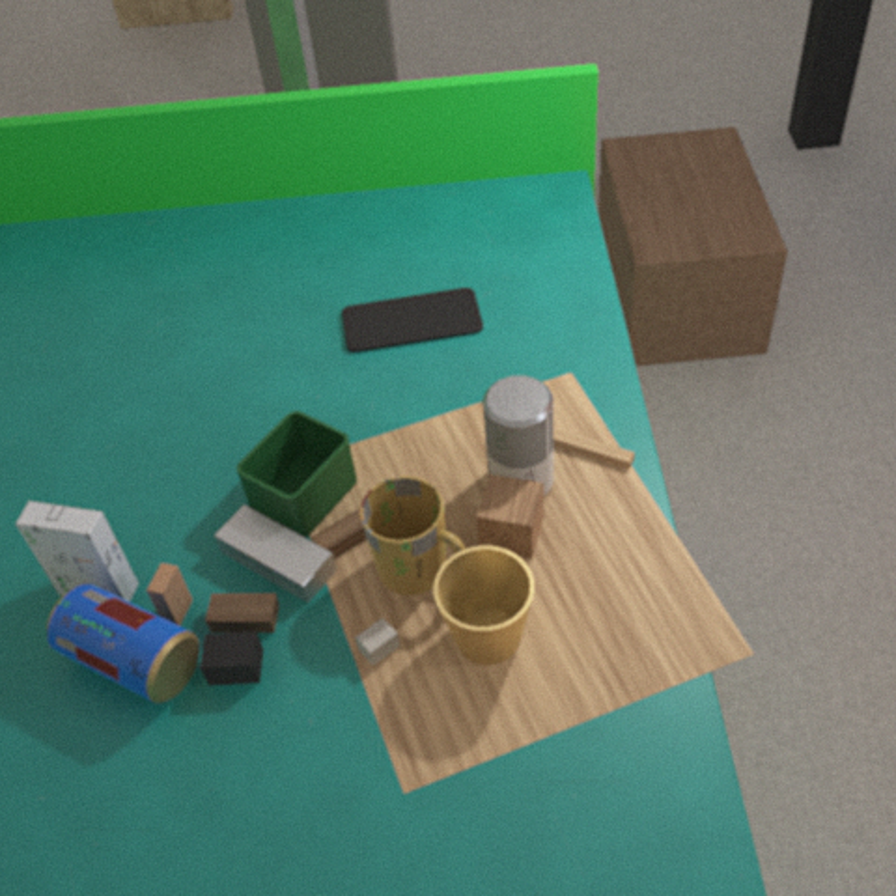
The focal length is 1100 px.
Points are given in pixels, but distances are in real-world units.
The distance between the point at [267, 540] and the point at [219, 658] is 13.0 centimeters.
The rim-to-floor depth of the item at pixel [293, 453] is 6.0 centimeters.
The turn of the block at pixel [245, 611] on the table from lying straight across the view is 3 deg.
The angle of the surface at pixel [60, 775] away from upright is 90 deg.
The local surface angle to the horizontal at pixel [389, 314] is 0 deg.
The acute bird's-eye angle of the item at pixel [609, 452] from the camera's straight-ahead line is 59 deg.
